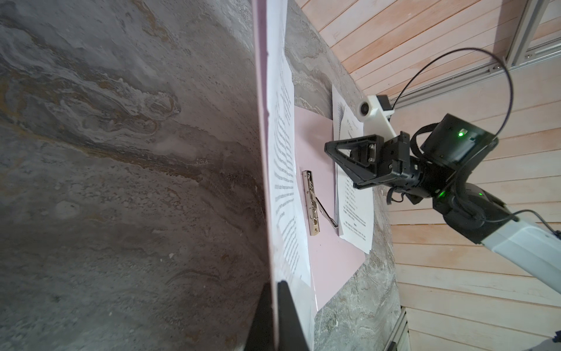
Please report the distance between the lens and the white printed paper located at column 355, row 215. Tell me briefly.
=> Roughly 46.3 cm.
